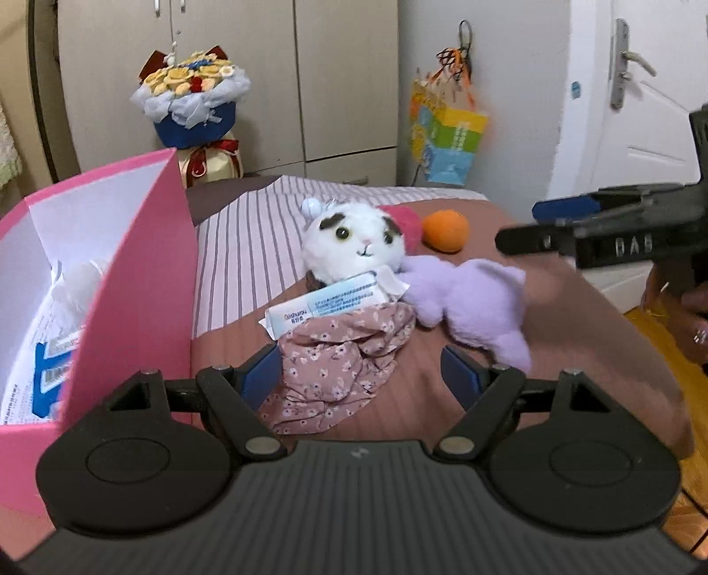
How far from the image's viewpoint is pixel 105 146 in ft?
2.22

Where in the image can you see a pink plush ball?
(405, 221)

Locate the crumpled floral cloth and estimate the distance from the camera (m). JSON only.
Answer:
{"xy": [340, 354], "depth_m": 0.161}

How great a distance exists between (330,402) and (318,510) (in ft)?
0.44

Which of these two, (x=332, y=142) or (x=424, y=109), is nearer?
(x=424, y=109)

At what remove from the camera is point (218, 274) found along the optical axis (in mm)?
284

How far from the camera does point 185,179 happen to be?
665 mm

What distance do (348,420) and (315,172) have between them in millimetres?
968

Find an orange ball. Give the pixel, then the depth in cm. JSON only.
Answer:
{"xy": [444, 230], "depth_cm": 29.2}

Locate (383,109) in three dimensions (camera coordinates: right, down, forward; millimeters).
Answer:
(87, -549, 1011)

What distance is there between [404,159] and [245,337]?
107.4cm

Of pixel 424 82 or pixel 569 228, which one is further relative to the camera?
pixel 424 82

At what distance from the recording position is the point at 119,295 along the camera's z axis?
11.1cm

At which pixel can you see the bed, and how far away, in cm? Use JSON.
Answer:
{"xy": [413, 402], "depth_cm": 18.4}

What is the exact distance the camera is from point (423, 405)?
182 millimetres

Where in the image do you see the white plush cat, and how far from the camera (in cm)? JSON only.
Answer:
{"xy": [354, 245], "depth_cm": 21.8}

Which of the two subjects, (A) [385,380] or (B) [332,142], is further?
(B) [332,142]

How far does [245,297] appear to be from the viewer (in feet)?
0.85

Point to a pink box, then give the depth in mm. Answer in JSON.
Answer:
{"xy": [141, 283], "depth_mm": 141}

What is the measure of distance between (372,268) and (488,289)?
0.264 feet

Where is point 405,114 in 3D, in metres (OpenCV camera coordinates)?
(0.160, -0.535, 1.016)

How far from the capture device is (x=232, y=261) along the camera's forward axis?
0.30 meters

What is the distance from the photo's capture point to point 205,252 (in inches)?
12.34
